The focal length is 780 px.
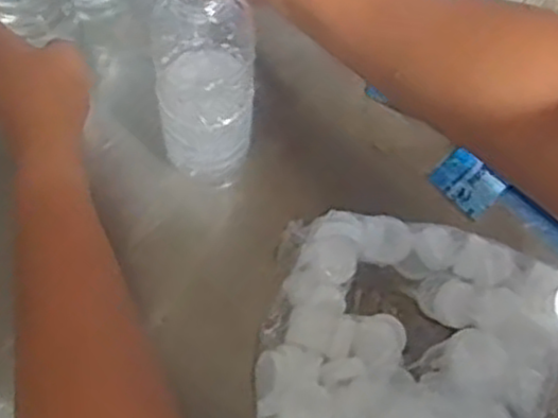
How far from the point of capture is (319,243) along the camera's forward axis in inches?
20.87

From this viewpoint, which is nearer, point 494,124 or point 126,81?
point 494,124

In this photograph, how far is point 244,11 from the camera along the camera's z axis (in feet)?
1.377

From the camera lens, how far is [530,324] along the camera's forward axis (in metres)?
0.512

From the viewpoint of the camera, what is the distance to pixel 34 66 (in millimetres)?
446

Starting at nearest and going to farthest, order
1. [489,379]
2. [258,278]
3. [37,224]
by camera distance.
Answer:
1. [37,224]
2. [489,379]
3. [258,278]

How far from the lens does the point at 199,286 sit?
0.554 metres

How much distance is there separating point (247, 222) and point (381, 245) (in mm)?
104

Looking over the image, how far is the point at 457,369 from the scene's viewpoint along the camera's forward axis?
495 mm

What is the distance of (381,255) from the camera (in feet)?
1.768

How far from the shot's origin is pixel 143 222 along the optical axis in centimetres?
57.3

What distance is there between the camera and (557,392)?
518mm

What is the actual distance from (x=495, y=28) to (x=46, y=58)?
0.820ft

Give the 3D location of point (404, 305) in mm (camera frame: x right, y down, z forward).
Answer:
(87, 67, 551)

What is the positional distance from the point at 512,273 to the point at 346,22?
0.205 meters

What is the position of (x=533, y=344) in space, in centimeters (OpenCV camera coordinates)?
(16.0, 8.6, 50.9)

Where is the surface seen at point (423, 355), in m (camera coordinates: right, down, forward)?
(0.095, 0.097, 0.521)

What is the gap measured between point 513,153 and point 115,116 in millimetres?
305

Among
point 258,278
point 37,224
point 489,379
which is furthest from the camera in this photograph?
point 258,278

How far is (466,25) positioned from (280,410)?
0.834ft

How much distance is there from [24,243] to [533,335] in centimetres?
32.0

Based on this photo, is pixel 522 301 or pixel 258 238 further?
pixel 258 238

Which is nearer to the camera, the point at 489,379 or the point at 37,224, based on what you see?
the point at 37,224
